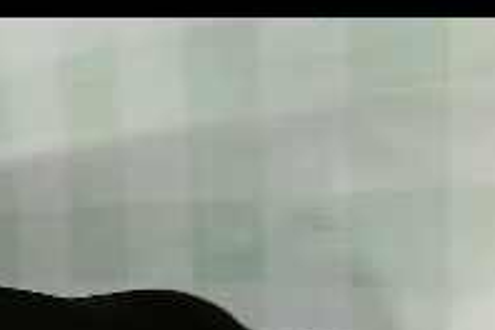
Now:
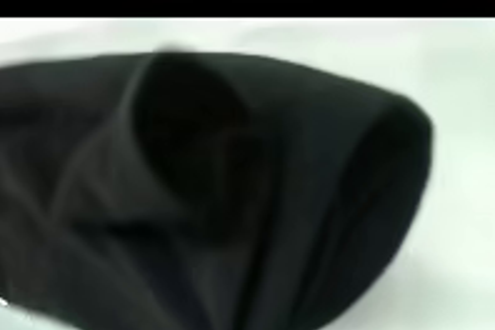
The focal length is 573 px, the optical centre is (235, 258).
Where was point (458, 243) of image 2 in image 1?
out of view
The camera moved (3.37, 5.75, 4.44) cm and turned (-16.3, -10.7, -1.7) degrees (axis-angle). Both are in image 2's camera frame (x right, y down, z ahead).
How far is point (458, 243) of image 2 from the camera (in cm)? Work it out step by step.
In image 1: out of view, so can't triangulate
Estimated depth ≈ 20.8 cm
